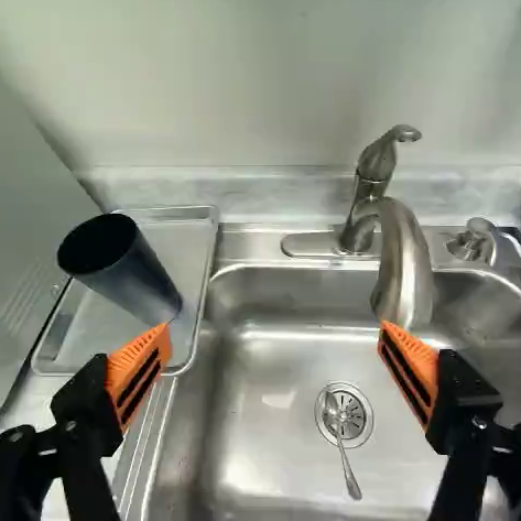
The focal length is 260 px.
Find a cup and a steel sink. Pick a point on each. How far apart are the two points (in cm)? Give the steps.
Cup: at (130, 277), depth ≈ 29.8 cm
Steel sink: at (274, 467), depth ≈ 47.2 cm
Offset in the image plane ≈ 38.7 cm
Depth offset = 47.2 − 29.8 = 17.4 cm
Total distance = √(offset in the image plane² + depth offset²) = √(38.7² + 17.4²) = 42.4 cm
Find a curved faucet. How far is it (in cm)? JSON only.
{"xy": [404, 268], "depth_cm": 22.0}
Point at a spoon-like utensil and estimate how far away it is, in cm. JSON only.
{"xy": [347, 467], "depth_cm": 47.1}
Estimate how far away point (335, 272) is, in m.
0.467
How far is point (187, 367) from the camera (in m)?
0.347
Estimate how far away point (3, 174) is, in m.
0.327
